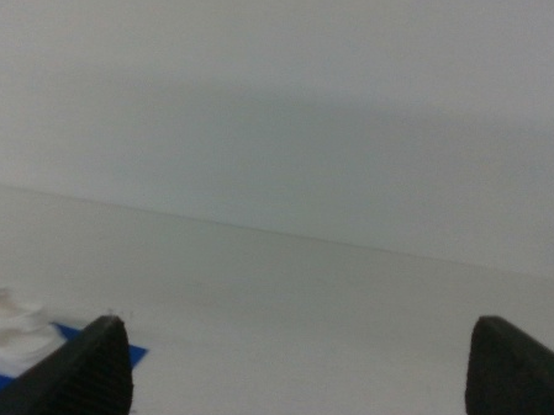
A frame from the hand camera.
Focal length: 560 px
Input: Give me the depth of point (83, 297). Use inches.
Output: Around 20.1 inches.
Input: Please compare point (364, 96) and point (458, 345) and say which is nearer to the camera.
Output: Point (458, 345).
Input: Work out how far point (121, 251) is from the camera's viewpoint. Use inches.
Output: Around 23.1 inches.
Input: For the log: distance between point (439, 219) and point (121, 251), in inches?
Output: Around 14.0 inches.
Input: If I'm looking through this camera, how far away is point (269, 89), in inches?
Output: Around 24.2 inches.
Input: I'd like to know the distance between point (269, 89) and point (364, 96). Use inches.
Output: Around 4.1 inches.
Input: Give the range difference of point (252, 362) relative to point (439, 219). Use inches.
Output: Around -7.1 inches.
